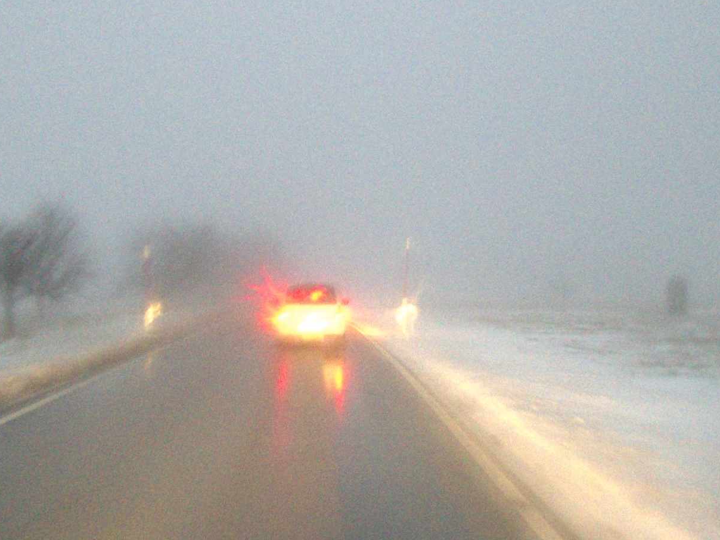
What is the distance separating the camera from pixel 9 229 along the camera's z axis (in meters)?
30.3

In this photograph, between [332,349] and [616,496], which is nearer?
[616,496]

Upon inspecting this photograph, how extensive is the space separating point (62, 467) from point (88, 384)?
6.00 meters

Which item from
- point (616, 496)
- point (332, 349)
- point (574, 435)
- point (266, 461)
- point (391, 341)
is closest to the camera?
point (616, 496)

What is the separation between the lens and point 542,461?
323 inches

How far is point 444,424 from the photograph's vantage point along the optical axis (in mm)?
10044

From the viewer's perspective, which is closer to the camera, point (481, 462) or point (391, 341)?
point (481, 462)

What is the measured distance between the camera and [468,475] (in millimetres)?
7426

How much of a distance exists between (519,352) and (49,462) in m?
14.7

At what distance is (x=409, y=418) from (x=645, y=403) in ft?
12.3

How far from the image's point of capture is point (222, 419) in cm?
1018

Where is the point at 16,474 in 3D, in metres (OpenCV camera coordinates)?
(-2.60, 1.47, 7.22)

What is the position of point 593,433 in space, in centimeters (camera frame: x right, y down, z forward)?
(229, 152, 943)

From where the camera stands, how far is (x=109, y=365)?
16638 millimetres

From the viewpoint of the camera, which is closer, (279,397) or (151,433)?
(151,433)

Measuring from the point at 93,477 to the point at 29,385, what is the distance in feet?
20.6

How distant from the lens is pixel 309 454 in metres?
8.22

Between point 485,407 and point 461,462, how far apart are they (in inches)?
134

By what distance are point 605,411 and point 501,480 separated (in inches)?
186

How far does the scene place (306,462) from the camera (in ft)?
25.9

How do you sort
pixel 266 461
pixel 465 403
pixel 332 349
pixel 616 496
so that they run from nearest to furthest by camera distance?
pixel 616 496, pixel 266 461, pixel 465 403, pixel 332 349

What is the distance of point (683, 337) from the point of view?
27721mm

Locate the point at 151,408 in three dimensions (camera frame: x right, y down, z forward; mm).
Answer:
(-2351, 1492, 10821)
